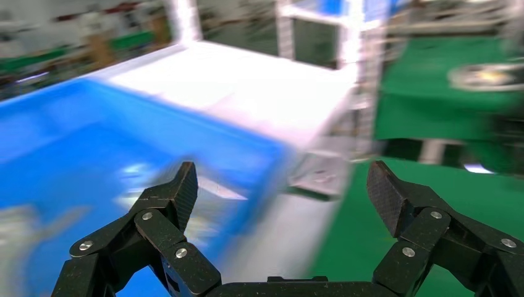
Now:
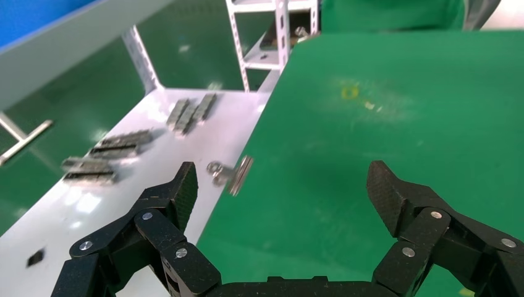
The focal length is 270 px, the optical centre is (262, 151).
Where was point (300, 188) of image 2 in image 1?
out of view
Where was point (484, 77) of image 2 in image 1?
out of view
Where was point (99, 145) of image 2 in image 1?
hidden
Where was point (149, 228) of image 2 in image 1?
on the gripper
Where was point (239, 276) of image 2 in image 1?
out of view
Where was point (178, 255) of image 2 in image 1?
on the gripper
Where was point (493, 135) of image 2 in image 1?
out of view
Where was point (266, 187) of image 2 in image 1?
out of view
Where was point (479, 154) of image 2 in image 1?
out of view
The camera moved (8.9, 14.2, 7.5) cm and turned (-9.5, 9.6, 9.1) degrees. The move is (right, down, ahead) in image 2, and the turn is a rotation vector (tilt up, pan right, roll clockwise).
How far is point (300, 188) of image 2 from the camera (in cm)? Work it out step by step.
Same point in image 1: out of view, so can't triangulate
Depth by eye: about 38.8 cm
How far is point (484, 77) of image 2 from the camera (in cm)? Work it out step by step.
Same point in image 1: out of view, so can't triangulate
Depth by eye: about 51.0 cm
